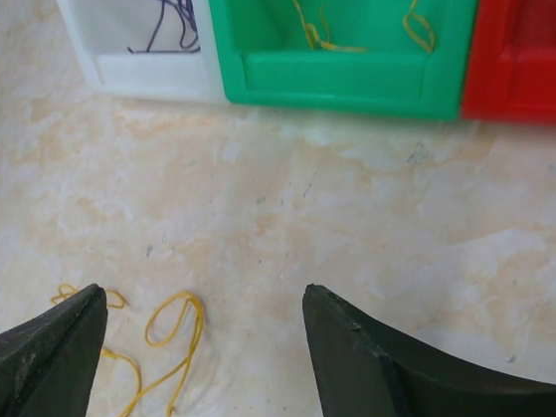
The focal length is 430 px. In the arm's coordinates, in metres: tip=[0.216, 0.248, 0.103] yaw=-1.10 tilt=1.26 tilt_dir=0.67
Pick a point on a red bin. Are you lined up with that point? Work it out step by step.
Red bin: pixel (553, 73)
Spot straight below the gripper: (299, 323)
Gap right in the picture ≈ 0.120 m
Gap up in the picture ≈ 0.078 m
Picture right, in the arm's axes = (cos(yaw), sin(yaw)) = (cos(-1.10), sin(-1.10)) = (0.454, -0.891)
Picture up, in the arm's axes = (-sin(yaw), cos(yaw)) = (0.891, 0.454)
Move = gap right × picture right + gap up × picture up = 0.120 × (0.454, -0.891) + 0.078 × (0.891, 0.454) = (0.124, -0.072) m
Target = tip + move = (0.216, 0.248) + (0.124, -0.072) = (0.340, 0.176) m
Length of the move = √(0.124² + (-0.072)²) = 0.143 m
Lined up (within 0.02 m)? 0.143 ≥ 0.02, so no
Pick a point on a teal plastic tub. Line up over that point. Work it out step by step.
Teal plastic tub: pixel (395, 80)
Spot straight below the gripper: (299, 323)
Gap right in the picture ≈ 0.066 m
Gap up in the picture ≈ 0.097 m
Picture right, in the arm's axes = (cos(yaw), sin(yaw)) = (cos(-1.10), sin(-1.10)) = (0.454, -0.891)
Picture up, in the arm's axes = (-sin(yaw), cos(yaw)) = (0.891, 0.454)
Move = gap right × picture right + gap up × picture up = 0.066 × (0.454, -0.891) + 0.097 × (0.891, 0.454) = (0.116, -0.015) m
Target = tip + move = (0.216, 0.248) + (0.116, -0.015) = (0.332, 0.233) m
Length of the move = √(0.116² + (-0.015)²) = 0.117 m
Already lined up (within 0.02 m)? 0.117 ≥ 0.02, so no
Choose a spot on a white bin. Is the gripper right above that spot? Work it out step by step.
White bin: pixel (110, 18)
Spot straight below the gripper: (299, 323)
Gap right in the picture ≈ -0.103 m
Gap up in the picture ≈ 0.207 m
Picture right, in the arm's axes = (cos(yaw), sin(yaw)) = (cos(-1.10), sin(-1.10)) = (0.454, -0.891)
Picture up, in the arm's axes = (-sin(yaw), cos(yaw)) = (0.891, 0.454)
Move = gap right × picture right + gap up × picture up = -0.103 × (0.454, -0.891) + 0.207 × (0.891, 0.454) = (0.138, 0.186) m
Target = tip + move = (0.216, 0.248) + (0.138, 0.186) = (0.354, 0.434) m
Length of the move = √(0.138² + 0.186²) = 0.232 m
Lined up (within 0.02 m)? 0.232 ≥ 0.02, so no
